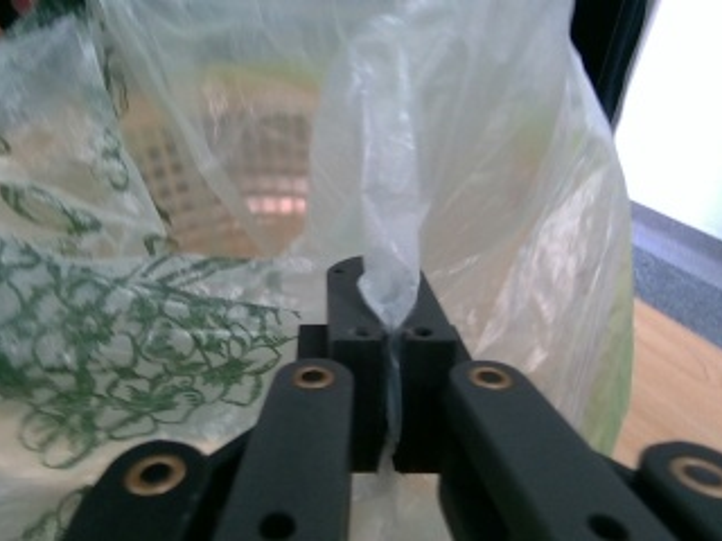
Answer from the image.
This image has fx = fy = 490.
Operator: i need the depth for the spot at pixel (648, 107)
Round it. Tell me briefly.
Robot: 1.6 meters.
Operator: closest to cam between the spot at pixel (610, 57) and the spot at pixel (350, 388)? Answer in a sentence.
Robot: That would be the spot at pixel (350, 388).
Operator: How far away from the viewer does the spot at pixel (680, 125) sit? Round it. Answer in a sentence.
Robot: Its depth is about 1.5 meters.
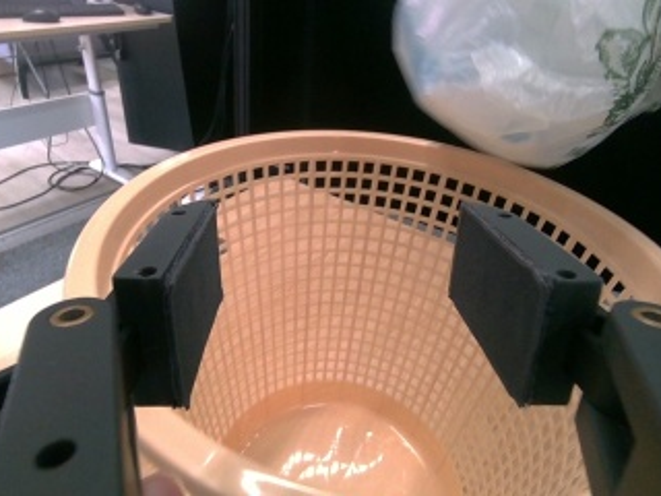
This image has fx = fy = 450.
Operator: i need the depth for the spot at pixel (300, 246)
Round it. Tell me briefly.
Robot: 0.3 meters.
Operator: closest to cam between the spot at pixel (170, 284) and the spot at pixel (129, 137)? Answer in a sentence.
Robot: That would be the spot at pixel (170, 284).
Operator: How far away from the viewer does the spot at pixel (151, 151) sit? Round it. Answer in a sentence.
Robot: Its depth is about 2.3 meters.
